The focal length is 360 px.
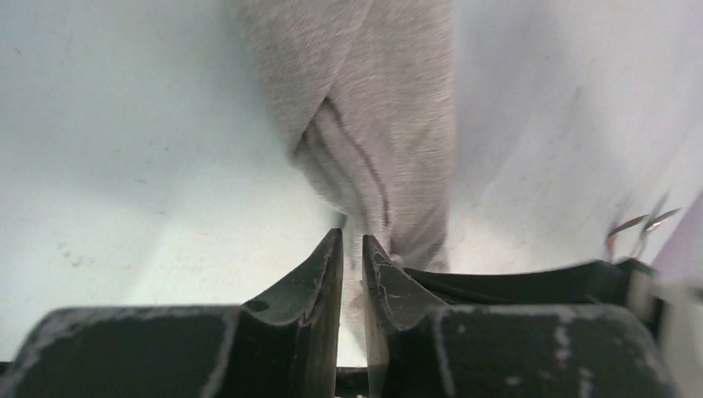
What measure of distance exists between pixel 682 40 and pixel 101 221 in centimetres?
50.4

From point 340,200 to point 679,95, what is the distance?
46.4cm

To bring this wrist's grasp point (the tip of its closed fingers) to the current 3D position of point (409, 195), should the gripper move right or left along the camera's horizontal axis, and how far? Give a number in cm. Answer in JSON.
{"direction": "right", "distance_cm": 3.3}

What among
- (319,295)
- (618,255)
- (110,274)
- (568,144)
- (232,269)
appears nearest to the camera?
(319,295)

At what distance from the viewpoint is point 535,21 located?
0.221 m

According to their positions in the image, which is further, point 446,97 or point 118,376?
point 446,97

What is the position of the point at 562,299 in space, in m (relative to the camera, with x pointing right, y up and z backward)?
(0.084, -0.040, -0.141)

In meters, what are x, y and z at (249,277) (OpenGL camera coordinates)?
(-0.052, -0.039, -0.180)

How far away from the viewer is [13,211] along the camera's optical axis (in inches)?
4.61

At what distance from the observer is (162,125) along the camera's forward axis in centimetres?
13.1

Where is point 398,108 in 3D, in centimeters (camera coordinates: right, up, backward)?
(2.2, 4.5, -17.3)

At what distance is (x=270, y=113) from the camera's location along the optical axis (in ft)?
0.498

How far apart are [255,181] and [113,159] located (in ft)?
0.178

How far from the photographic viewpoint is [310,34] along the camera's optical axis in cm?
13.5

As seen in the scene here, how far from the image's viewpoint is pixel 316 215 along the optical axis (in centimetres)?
18.7

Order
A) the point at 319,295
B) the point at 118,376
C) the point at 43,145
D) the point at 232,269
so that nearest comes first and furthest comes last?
the point at 118,376 < the point at 319,295 < the point at 43,145 < the point at 232,269

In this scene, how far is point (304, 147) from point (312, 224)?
0.154 feet

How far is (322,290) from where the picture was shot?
0.088 m

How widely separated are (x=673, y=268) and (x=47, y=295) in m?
0.932

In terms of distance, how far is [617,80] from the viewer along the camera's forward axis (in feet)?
1.020

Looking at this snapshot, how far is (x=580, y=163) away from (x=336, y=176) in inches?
11.19

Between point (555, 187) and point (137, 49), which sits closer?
point (137, 49)

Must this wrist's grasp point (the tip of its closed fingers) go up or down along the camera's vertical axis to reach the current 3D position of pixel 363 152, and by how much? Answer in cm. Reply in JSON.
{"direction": "up", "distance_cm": 4.0}

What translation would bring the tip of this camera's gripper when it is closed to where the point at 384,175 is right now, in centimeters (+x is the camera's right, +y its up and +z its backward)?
(1.7, 3.0, -2.9)

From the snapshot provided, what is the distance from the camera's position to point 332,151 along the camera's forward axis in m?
0.158

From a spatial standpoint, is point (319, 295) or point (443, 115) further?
point (443, 115)

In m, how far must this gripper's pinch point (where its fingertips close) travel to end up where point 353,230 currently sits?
0.040
